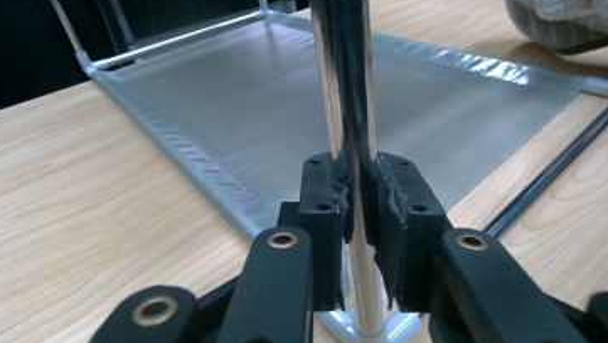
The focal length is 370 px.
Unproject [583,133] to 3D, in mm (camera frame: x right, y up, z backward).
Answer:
(182, 25, -227)

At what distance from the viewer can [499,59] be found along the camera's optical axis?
32.8 cm

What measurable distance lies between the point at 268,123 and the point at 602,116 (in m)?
0.243

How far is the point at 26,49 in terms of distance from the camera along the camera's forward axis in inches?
55.78

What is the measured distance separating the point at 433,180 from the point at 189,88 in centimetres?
28.2

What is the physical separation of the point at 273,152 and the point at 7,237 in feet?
0.579

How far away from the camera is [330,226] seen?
3.04 inches

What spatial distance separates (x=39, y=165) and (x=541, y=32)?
1.404 ft

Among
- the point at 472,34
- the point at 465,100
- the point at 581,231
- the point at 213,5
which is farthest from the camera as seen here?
the point at 213,5

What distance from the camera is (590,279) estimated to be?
152 mm

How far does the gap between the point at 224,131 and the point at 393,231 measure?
0.245m

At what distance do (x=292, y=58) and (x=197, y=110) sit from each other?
0.433ft

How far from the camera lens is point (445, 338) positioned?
0.069m

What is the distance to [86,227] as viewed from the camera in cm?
23.3

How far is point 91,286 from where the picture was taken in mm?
196

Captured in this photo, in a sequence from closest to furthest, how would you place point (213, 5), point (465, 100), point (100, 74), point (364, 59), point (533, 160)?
point (364, 59) → point (533, 160) → point (465, 100) → point (100, 74) → point (213, 5)

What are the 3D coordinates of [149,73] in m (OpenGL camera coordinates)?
(-0.187, 0.119, -0.447)

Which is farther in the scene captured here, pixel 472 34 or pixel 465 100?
pixel 472 34

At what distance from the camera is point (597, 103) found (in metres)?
0.254

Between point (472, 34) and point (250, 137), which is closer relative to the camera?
point (250, 137)

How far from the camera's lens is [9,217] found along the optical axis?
0.835 ft

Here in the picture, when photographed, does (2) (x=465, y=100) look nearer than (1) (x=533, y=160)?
No

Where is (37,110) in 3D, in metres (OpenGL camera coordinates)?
(-0.286, 0.066, -0.403)
